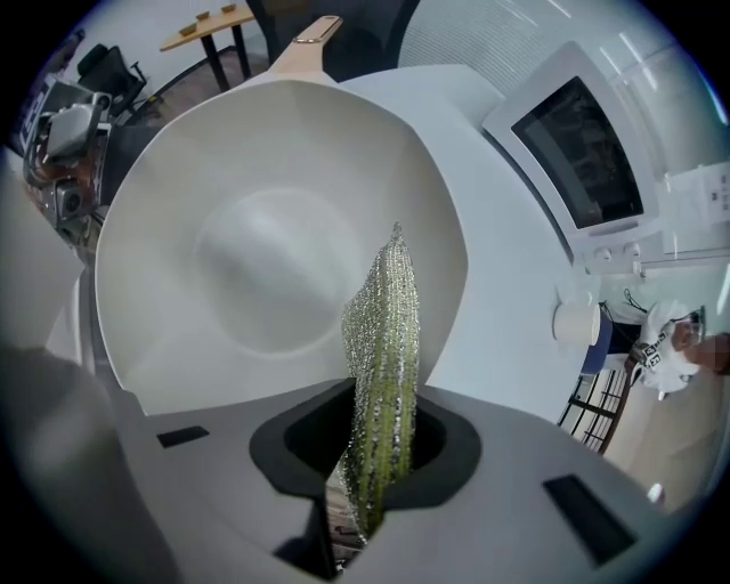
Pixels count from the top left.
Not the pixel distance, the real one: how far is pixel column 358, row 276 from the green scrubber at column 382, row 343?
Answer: 0.123 metres.
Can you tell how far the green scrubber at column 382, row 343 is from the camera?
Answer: 0.078 metres.
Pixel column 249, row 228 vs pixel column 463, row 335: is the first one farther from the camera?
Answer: No.
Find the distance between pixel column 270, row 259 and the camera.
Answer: 0.176 metres.
